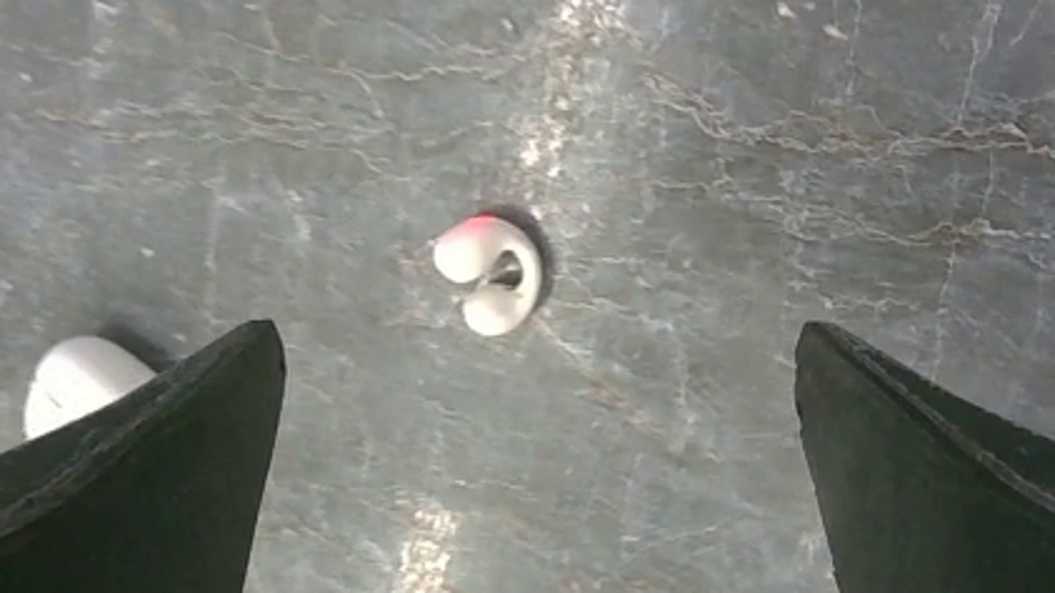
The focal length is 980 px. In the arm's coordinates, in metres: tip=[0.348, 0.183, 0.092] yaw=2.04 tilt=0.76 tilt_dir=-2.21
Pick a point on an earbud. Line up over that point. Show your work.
Earbud: at (486, 253)
Where the gripper would land: (673, 242)
Gap right in the image ≈ -0.042 m
Gap up in the image ≈ -0.005 m
Image right, in the arm's axes = (cos(yaw), sin(yaw)) = (cos(2.04), sin(2.04)) = (-0.452, 0.892)
Image up, in the arm's axes = (-sin(yaw), cos(yaw)) = (-0.892, -0.452)
Move = gap right * image right + gap up * image up = -0.042 * (-0.452, 0.892) + (-0.005) * (-0.892, -0.452) = (0.023, -0.035) m
New position = tip + move = (0.348, 0.183) + (0.023, -0.035) = (0.371, 0.148) m
Length of the move = sqrt(0.023^2 + (-0.035)^2) = 0.042 m
Lined up to begin with (within 0.02 m)? 0.042 >= 0.02, so no
